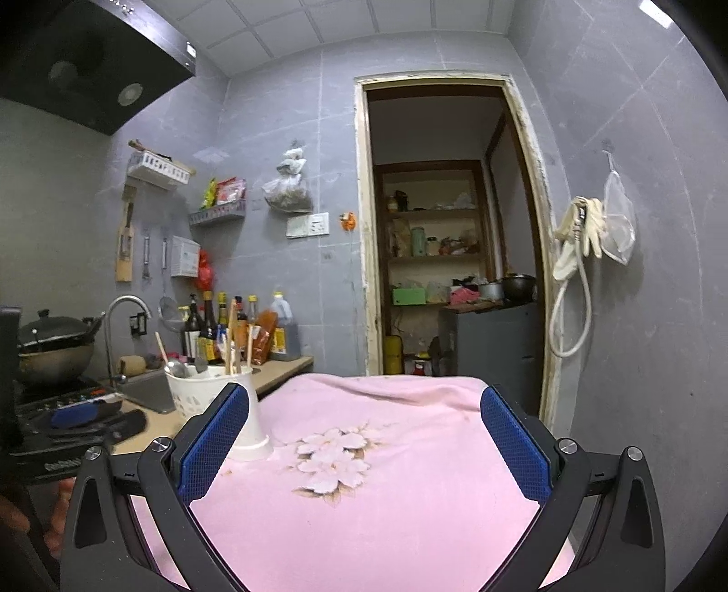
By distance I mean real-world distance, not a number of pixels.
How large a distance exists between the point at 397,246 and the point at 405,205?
1.205 ft

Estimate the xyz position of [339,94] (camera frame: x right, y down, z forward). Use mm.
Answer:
(-98, -949, 1008)

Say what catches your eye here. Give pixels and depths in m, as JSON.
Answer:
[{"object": "cloth", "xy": [364, 501], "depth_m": 0.250}, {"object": "caddy", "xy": [205, 394], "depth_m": 0.329}]

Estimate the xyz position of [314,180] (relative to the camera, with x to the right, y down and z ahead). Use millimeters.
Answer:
(-187, -494, 1035)

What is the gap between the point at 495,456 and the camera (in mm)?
293

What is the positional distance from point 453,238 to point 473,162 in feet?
2.307

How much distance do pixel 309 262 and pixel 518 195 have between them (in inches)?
52.90

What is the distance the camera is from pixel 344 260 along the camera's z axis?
1.023m

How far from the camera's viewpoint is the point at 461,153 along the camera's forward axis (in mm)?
2026

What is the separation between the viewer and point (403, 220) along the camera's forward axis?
2283 millimetres

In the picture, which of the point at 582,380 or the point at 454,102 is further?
the point at 454,102

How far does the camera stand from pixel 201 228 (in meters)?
1.112

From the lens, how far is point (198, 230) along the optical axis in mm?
1098

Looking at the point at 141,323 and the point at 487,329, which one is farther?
the point at 487,329

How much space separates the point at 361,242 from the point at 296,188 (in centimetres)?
31.9

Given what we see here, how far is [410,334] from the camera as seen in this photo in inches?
88.43

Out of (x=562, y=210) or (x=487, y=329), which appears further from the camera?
(x=487, y=329)

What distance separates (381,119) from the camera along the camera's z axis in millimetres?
1705
